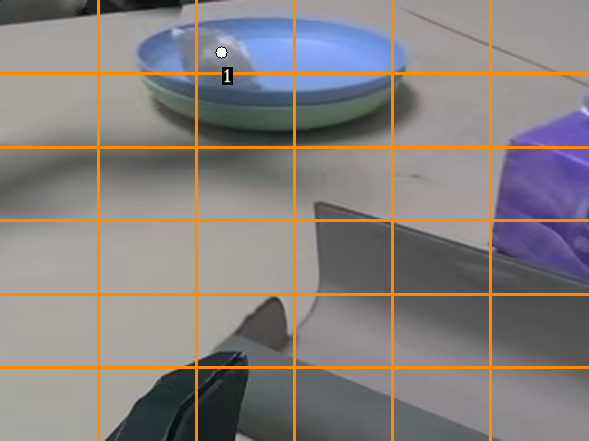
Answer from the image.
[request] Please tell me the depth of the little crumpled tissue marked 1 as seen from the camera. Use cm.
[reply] 46.8
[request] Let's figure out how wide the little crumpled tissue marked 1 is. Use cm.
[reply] 4.5
